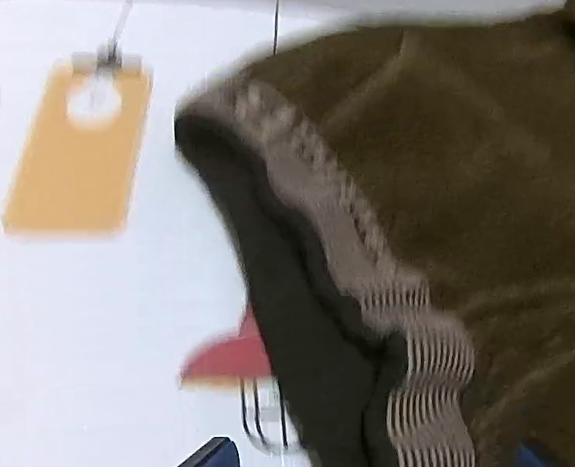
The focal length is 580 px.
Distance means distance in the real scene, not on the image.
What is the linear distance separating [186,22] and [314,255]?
0.190 metres

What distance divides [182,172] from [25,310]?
0.317ft

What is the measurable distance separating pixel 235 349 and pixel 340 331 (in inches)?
1.69

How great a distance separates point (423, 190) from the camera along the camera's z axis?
269 mm

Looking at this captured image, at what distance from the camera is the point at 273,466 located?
201 mm

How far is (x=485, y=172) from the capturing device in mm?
281

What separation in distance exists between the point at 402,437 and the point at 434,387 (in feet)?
0.087

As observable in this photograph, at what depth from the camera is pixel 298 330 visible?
0.727 ft

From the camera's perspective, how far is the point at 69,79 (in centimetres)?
29.5

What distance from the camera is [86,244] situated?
24.1 centimetres

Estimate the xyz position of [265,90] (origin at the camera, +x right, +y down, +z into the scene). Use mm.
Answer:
(-12, -69, 274)

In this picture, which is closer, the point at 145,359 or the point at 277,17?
the point at 145,359

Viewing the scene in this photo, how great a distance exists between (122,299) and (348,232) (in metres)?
0.099

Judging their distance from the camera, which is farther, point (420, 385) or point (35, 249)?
point (35, 249)

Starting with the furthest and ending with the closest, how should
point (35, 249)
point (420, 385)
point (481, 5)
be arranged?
1. point (481, 5)
2. point (35, 249)
3. point (420, 385)

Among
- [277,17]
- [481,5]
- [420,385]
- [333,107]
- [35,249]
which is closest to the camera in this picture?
[420,385]

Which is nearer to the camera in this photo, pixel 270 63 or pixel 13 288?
pixel 13 288

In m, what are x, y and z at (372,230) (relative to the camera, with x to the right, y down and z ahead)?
(0.037, -0.001, 0.251)

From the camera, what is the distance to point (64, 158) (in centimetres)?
26.5

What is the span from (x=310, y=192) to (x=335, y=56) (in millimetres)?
96

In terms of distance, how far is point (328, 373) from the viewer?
0.686ft

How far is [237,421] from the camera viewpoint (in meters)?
0.209

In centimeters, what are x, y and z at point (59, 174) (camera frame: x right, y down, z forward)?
(-10.9, -3.0, 25.9)
